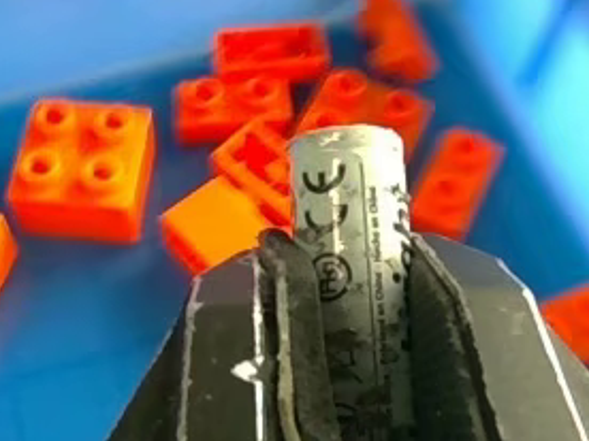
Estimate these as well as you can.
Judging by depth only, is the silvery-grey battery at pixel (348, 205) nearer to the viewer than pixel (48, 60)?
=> Yep
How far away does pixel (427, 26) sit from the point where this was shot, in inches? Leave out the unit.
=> 10.0
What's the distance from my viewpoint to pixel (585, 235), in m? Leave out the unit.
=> 0.219
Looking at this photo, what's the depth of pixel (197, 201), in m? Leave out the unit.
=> 0.204
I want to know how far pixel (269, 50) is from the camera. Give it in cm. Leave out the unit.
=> 23.5
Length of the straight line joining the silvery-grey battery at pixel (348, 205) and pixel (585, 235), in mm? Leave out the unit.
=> 143
